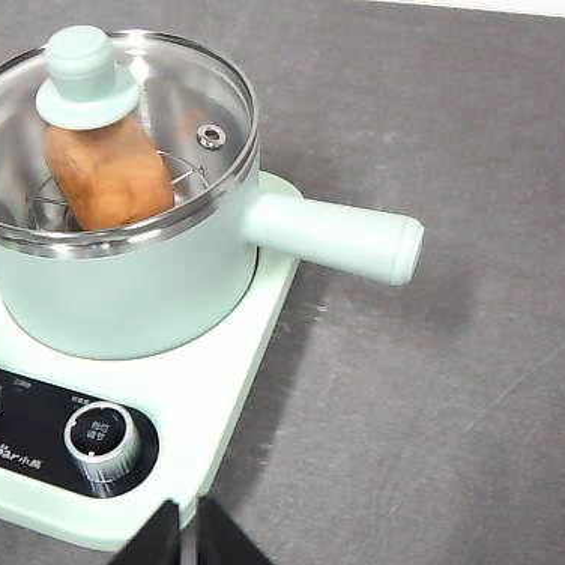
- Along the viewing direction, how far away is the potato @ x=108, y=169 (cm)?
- 32.8 cm.
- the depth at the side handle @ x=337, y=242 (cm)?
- 31.8 cm.
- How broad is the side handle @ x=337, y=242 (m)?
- 0.029 m.
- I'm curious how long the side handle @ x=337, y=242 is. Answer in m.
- 0.083 m.
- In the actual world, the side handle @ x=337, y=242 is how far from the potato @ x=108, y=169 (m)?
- 0.115 m.
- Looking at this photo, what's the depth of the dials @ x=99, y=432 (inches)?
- 12.3 in.
